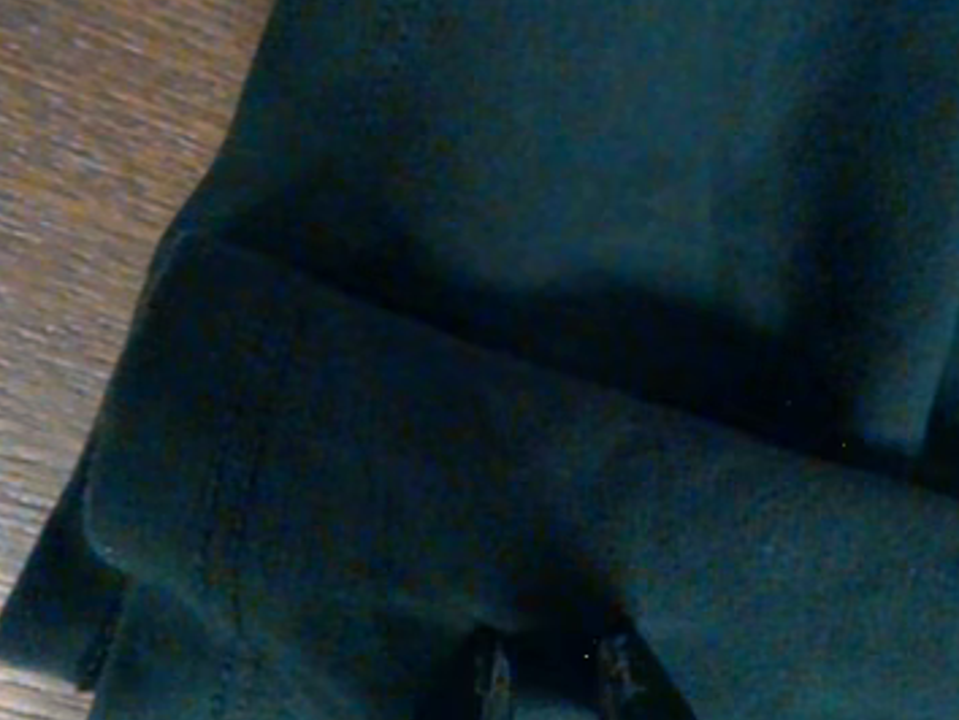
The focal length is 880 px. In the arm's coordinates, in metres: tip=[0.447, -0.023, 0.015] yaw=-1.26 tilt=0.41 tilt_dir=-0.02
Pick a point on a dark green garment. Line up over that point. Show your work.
Dark green garment: at (786, 285)
Spot straight below the gripper: (553, 675)
Error right in the image ≈ 0.031 m
Error up in the image ≈ 0.044 m
Image right, in the arm's axes = (cos(yaw), sin(yaw)) = (cos(-1.26), sin(-1.26)) = (0.306, -0.952)
Image up, in the arm's axes = (-sin(yaw), cos(yaw)) = (0.952, 0.306)
Move = error right * image right + error up * image up = 0.031 * (0.306, -0.952) + 0.044 * (0.952, 0.306) = (0.051, -0.016) m
Goal = tip + move = (0.447, -0.023) + (0.051, -0.016) = (0.498, -0.039) m
Length of the move = sqrt(0.051^2 + (-0.016)^2) = 0.053 m
Lined up before moving (within 0.02 m)? 0.053 >= 0.02, so no
